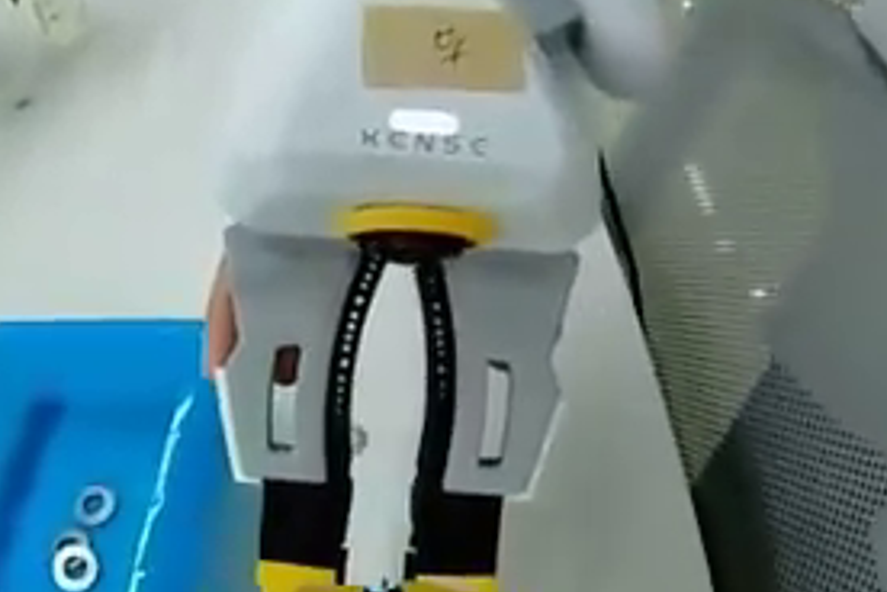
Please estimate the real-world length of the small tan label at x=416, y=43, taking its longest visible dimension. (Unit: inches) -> The estimated length of the small tan label at x=416, y=43 is 1.0in.
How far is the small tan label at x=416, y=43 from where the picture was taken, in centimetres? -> The distance between the lens and the small tan label at x=416, y=43 is 10.3cm.
